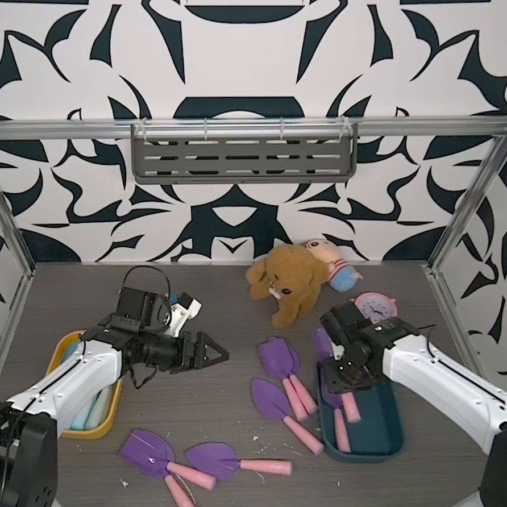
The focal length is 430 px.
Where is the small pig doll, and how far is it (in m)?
(344, 277), 1.119 m
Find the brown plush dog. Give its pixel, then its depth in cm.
(292, 277), 97.0 cm
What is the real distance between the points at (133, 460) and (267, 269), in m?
0.510
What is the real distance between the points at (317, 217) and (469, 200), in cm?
37.6
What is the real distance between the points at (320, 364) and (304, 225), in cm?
51.3
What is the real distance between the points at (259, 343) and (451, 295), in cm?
61.1
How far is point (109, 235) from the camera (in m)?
1.193
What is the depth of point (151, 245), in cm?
122.5
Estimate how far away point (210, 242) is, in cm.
121.7
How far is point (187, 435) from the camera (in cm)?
91.4
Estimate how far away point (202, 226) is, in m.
1.178
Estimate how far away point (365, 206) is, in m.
1.144
